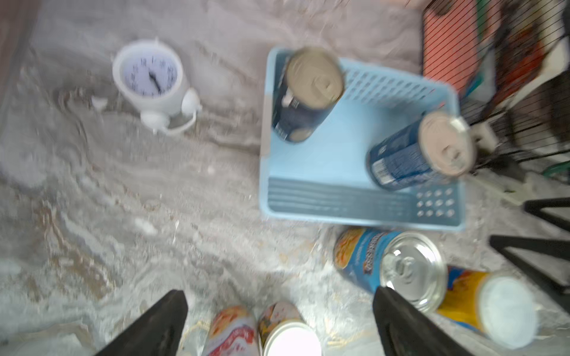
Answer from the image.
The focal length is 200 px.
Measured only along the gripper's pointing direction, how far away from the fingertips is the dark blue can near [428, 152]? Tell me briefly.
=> Approximately 172 millimeters.
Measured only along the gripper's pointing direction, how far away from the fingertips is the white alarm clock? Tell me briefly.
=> Approximately 248 millimeters.
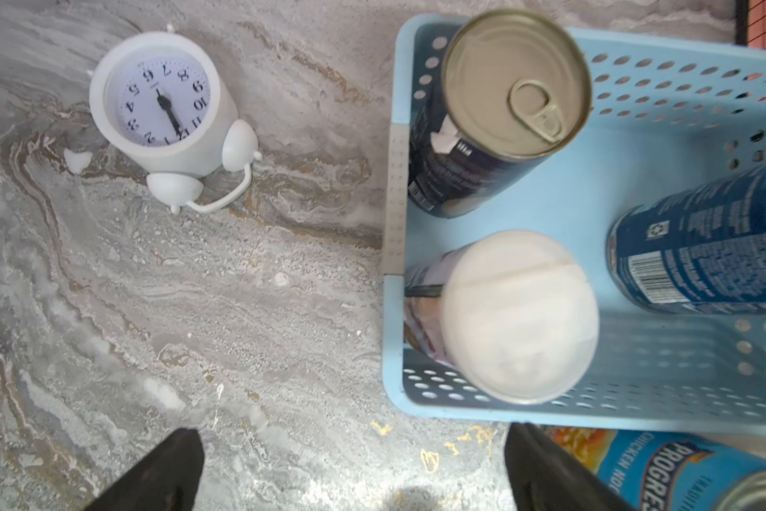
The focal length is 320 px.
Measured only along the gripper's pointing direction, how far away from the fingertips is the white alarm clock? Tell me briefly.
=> Approximately 181 millimeters.
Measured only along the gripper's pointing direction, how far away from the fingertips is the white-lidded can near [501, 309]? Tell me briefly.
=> Approximately 43 millimeters.
